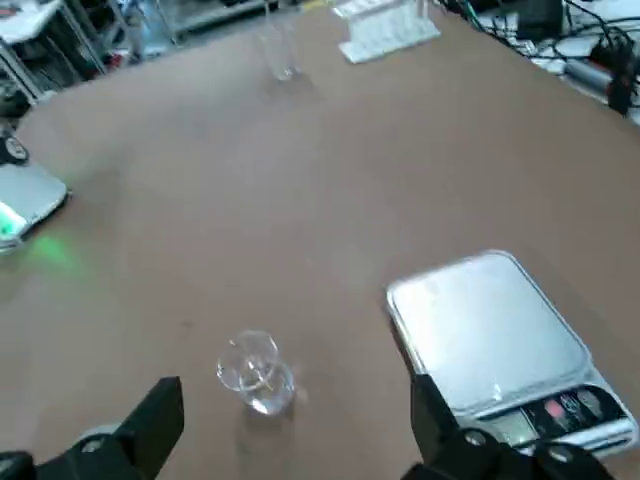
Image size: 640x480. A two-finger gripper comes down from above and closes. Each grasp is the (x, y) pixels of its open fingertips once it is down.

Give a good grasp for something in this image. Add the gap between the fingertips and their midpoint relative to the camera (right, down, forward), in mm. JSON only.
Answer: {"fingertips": [[232, 409], [276, 337]], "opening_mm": 82, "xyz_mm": [-66, 130, 386]}

